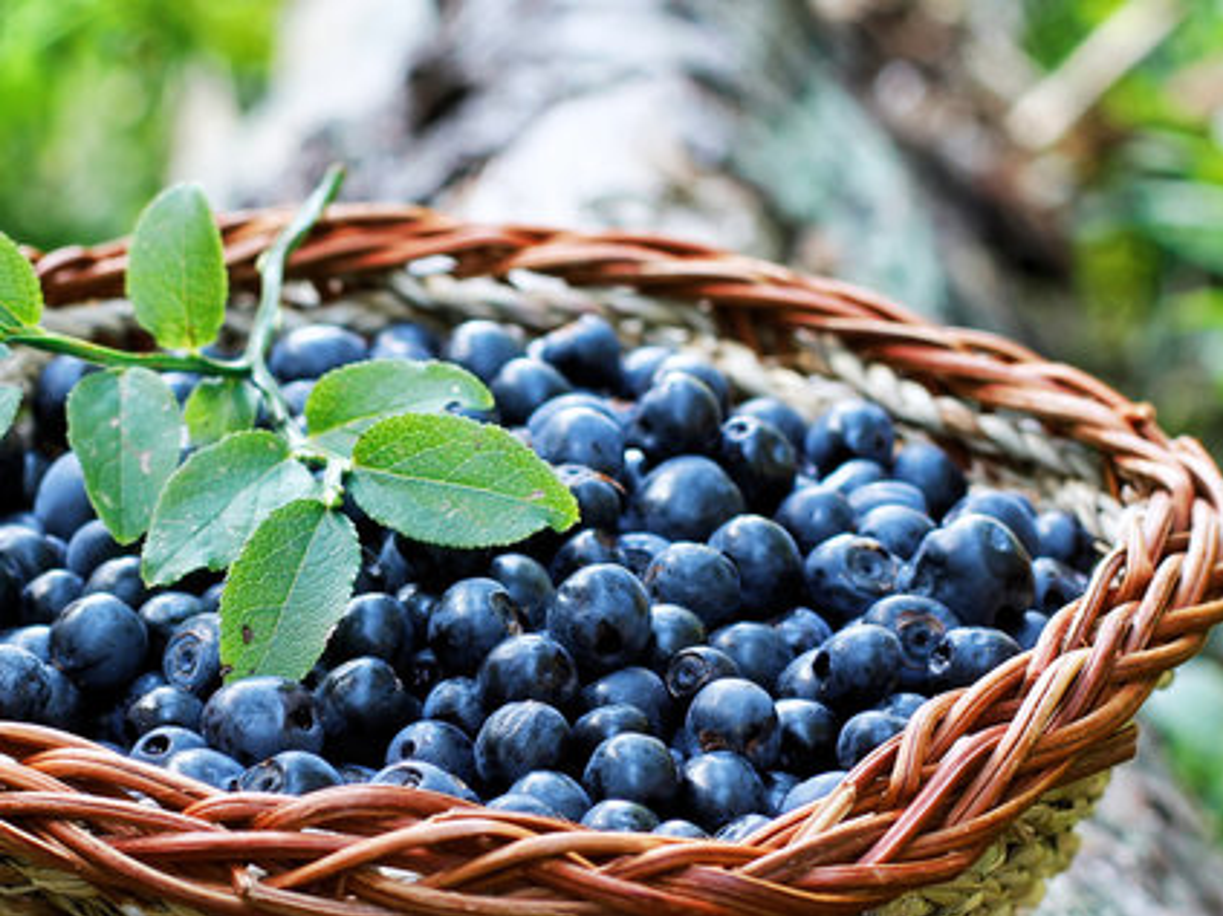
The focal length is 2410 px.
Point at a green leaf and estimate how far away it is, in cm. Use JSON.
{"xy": [455, 484], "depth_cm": 18.6}
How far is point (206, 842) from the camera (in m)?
0.160
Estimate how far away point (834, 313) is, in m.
0.231
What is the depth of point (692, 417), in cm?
21.3
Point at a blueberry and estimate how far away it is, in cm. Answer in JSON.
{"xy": [972, 570], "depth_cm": 19.5}
